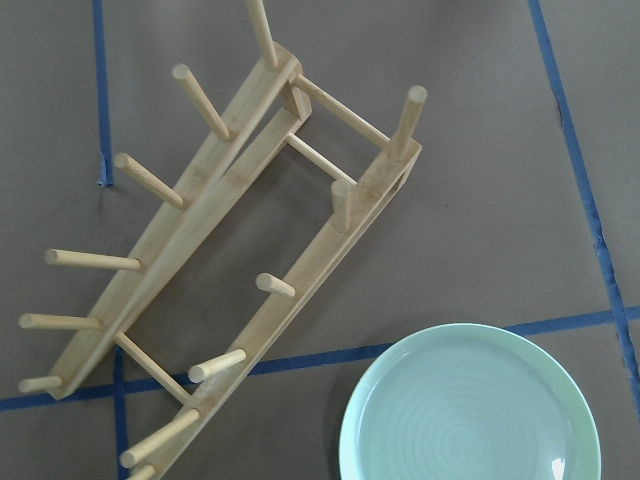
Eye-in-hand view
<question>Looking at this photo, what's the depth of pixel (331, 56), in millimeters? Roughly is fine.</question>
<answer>Pixel (331, 56) sits 415 millimetres from the camera.</answer>
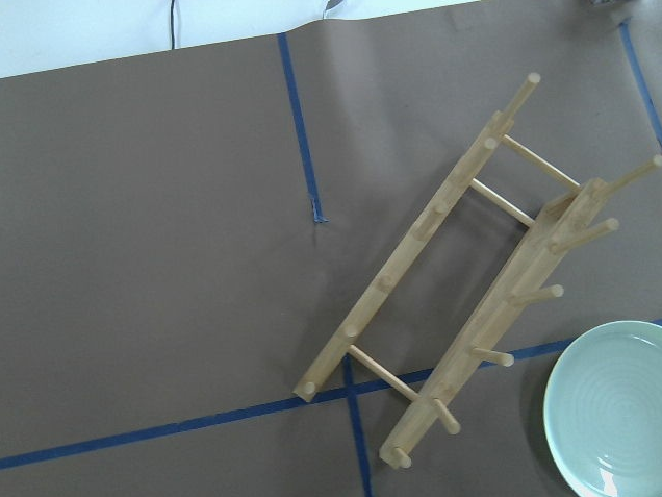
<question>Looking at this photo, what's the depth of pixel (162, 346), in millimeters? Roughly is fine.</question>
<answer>Pixel (162, 346) sits 475 millimetres from the camera.</answer>
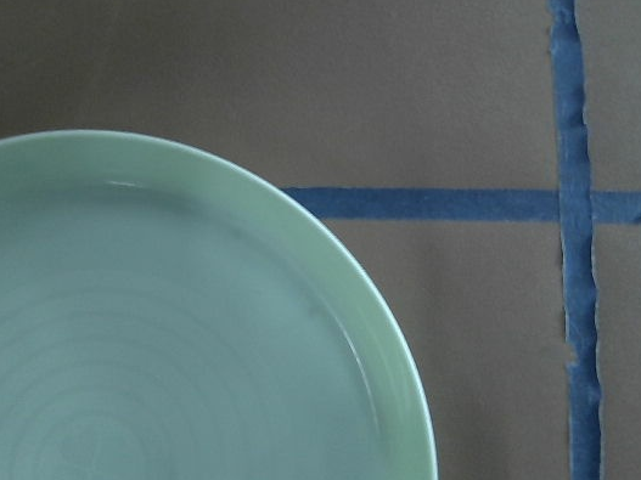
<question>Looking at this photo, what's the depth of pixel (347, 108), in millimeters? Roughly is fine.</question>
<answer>Pixel (347, 108) sits 176 millimetres from the camera.</answer>
